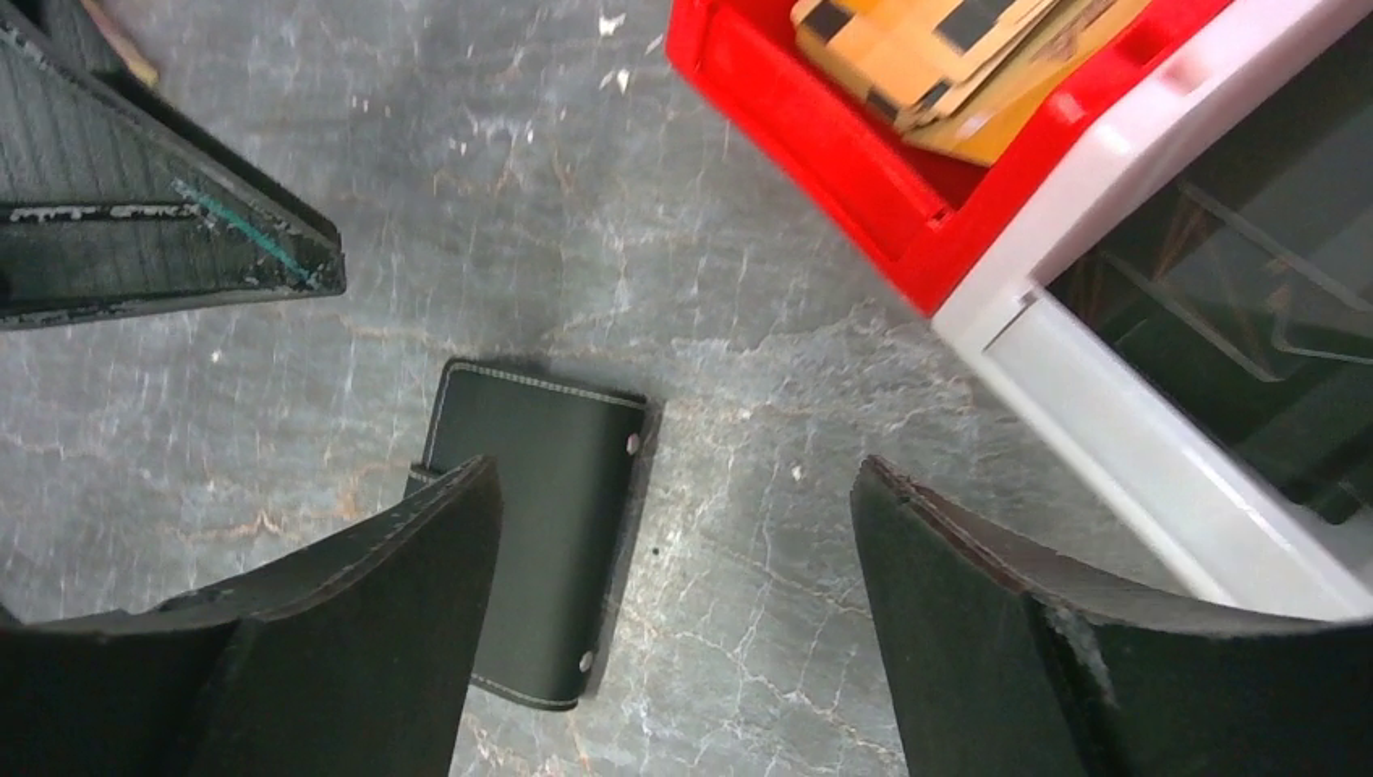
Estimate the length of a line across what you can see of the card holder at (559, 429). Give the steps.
Actual size ≈ 10.2 cm
Opposite edges: (478, 686), (543, 377)
Size in the image = √((543 − 478)² + (686 − 377)²) = 316 px
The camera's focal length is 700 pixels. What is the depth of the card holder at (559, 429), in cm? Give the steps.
Depth = focal length × actual size / size in the image = 700 × 10.2 / 316 = 22.6 cm
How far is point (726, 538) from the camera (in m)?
0.225
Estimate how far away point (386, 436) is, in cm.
27.7
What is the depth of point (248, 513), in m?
0.296
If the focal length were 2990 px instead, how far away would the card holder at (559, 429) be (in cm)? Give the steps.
Depth = focal length × actual size / size in the image = 2990 × 10.2 / 316 = 96.5 cm
